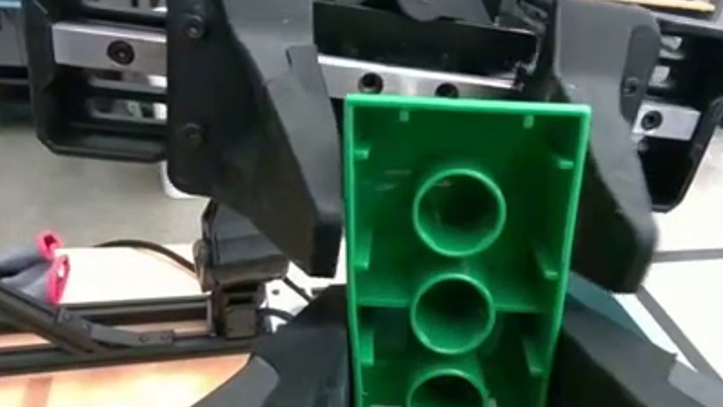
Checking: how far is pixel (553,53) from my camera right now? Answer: 12.8 centimetres
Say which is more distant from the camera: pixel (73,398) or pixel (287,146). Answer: pixel (73,398)
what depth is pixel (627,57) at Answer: 13.7 centimetres
